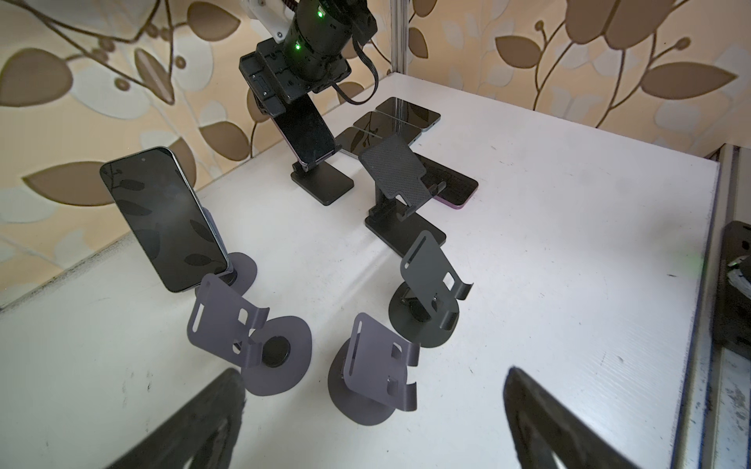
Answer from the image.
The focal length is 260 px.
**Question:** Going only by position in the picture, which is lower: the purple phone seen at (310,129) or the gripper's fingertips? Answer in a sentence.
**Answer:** In the picture, the gripper's fingertips appear lower than the purple phone seen at (310,129).

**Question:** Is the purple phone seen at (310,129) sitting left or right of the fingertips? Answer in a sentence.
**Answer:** With respect to the fingers, the purple phone seen at (310,129) is located on the left.

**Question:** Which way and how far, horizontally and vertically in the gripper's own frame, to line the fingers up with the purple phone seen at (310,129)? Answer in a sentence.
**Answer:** To center the purple phone seen at (310,129) on the tool axis, the gripper moves 3.8 inches left and 1.6 inches up.

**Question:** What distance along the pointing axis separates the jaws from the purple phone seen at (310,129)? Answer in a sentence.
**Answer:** The fingertips would draw level with the purple phone seen at (310,129) after a forward move of 15.0 inches.

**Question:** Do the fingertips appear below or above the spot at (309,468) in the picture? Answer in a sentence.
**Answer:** The fingertips appear above the spot at (309,468) in the picture.

